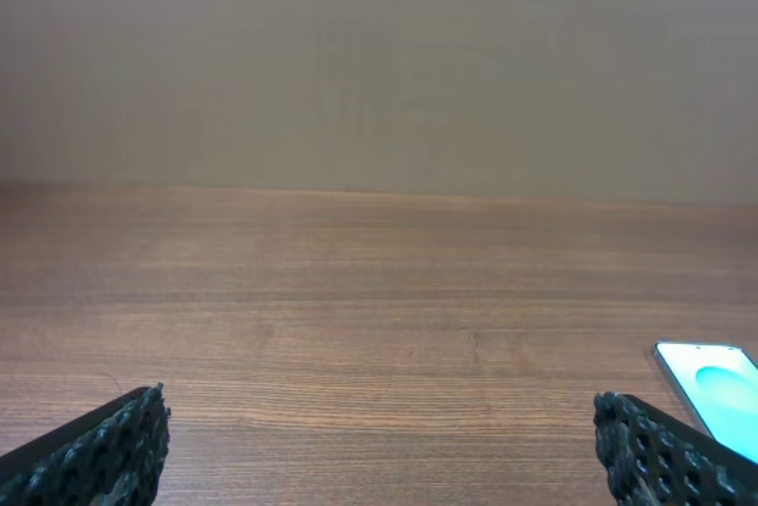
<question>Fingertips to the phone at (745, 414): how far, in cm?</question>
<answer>32.9 cm.</answer>
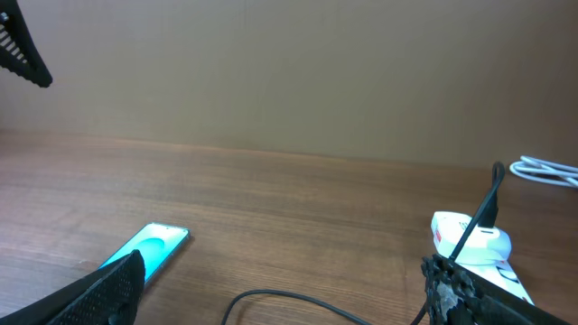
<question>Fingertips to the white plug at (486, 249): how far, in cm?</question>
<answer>29.9 cm.</answer>
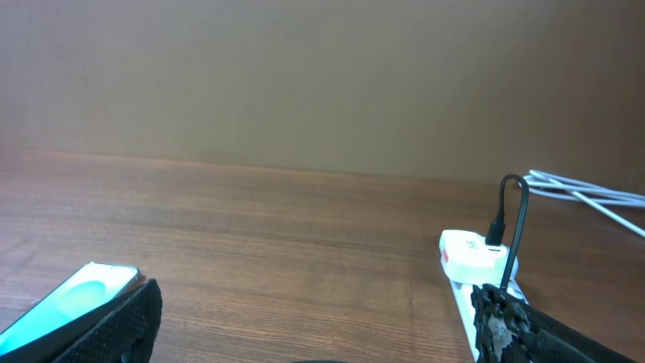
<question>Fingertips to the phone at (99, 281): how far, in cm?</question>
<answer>34.4 cm.</answer>
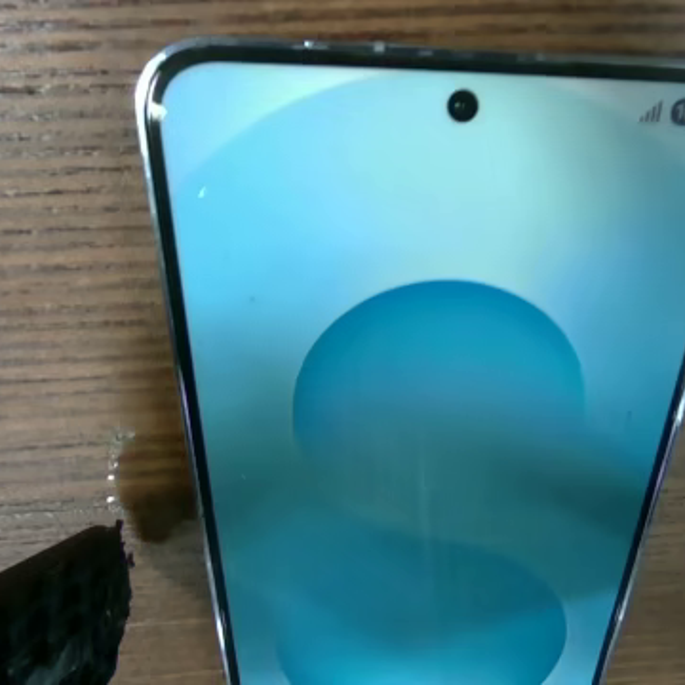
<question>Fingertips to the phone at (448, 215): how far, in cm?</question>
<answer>5.4 cm.</answer>
